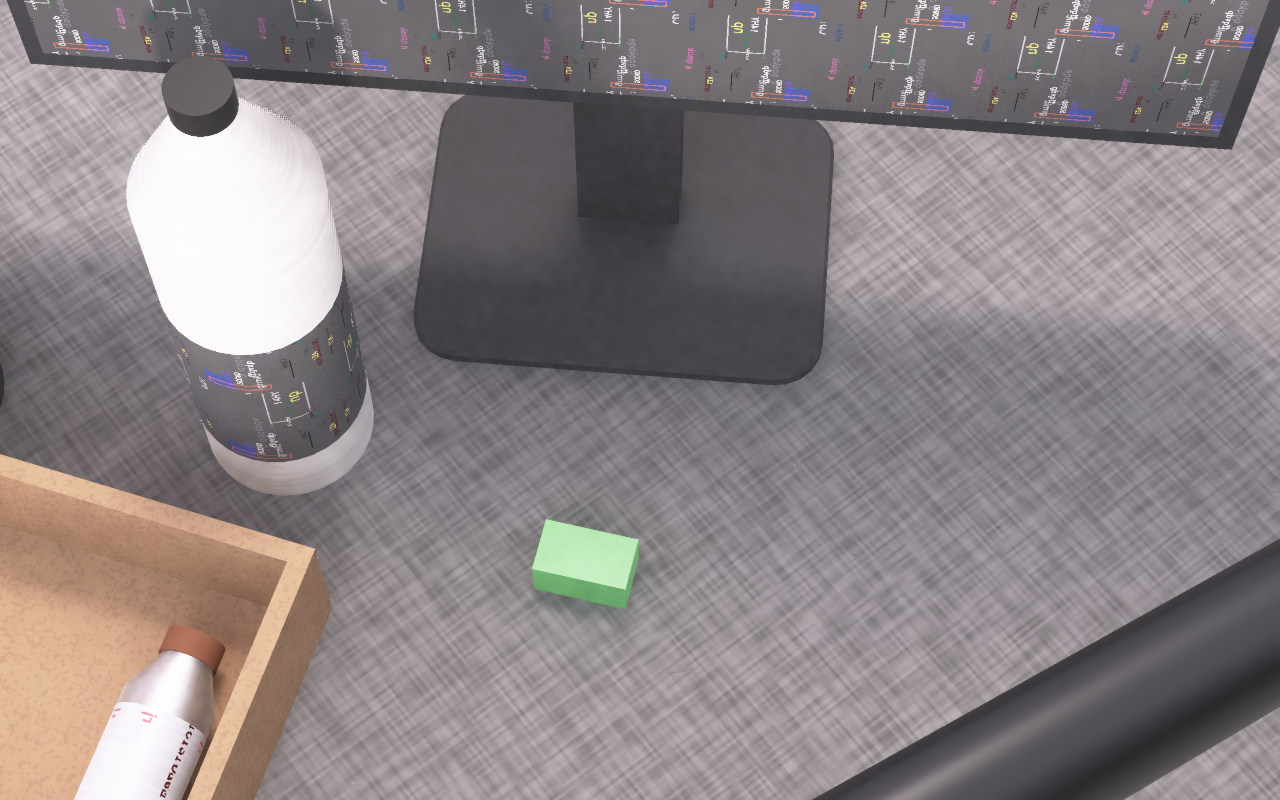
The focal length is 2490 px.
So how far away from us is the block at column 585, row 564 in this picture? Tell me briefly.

About 4.1 ft from the camera.

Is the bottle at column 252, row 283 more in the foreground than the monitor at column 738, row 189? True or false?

true

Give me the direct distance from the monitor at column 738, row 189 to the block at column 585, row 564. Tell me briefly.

The distance is about 0.8 ft.

